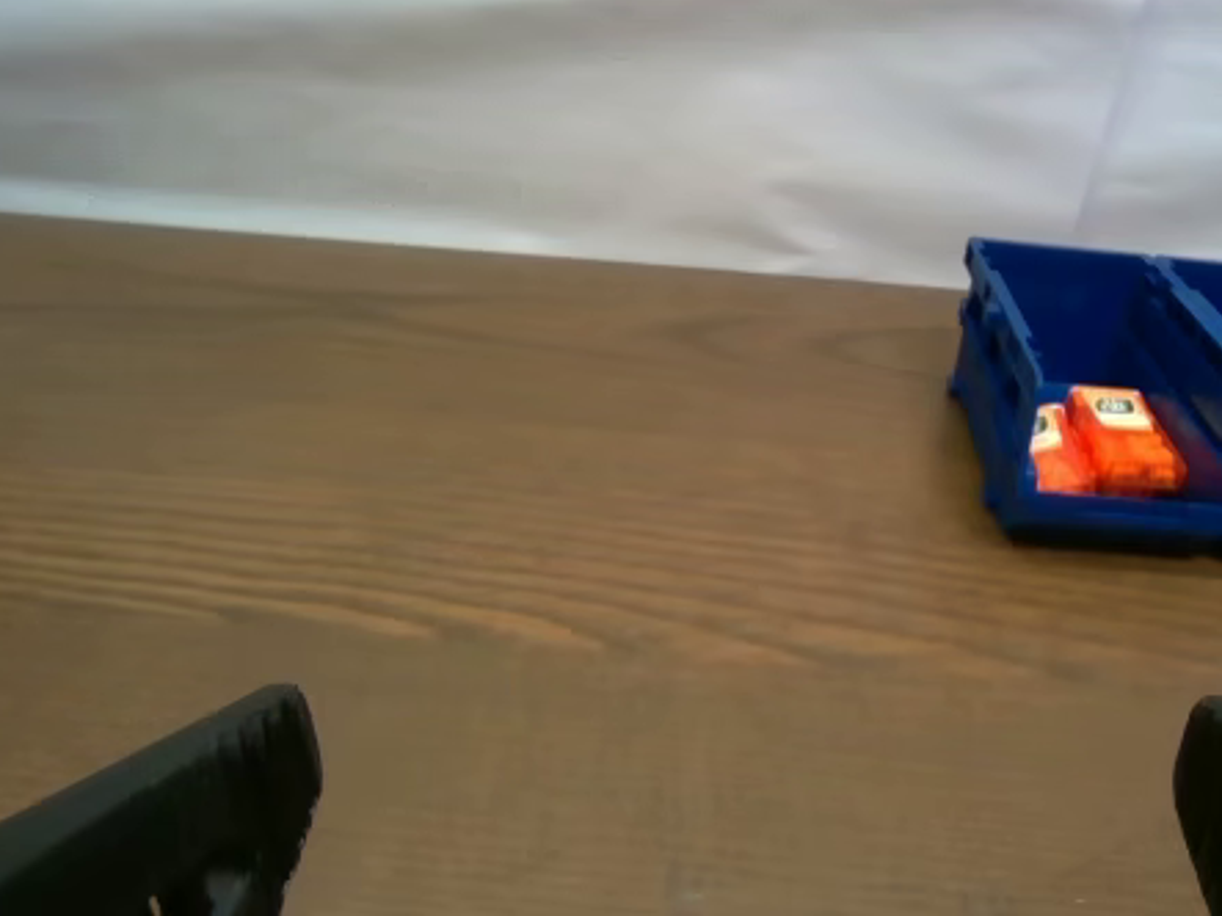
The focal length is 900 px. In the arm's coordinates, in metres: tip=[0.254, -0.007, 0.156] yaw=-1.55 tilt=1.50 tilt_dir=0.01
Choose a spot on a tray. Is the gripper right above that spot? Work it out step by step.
Tray: at (1190, 514)
Spot straight below the gripper: below the picture
Offset right in the picture ~ 0.186 m
Offset up in the picture ~ 0.240 m
Picture right, in the arm's axes = (cos(yaw), sin(yaw)) = (cos(-1.55), sin(-1.55)) = (0.021, -1.000)
Picture up, in the arm's axes = (-sin(yaw), cos(yaw)) = (1.000, 0.021)
Move = offset right * picture right + offset up * picture up = 0.186 * (0.021, -1.000) + 0.240 * (1.000, 0.021) = (0.244, -0.181) m
New position = tip + move = (0.254, -0.007) + (0.244, -0.181) = (0.498, -0.188) m
Length of the move = sqrt(0.244**2 + (-0.181)**2) = 0.304 m
Lined up (within 0.02 m)? 0.304 >= 0.02, so no
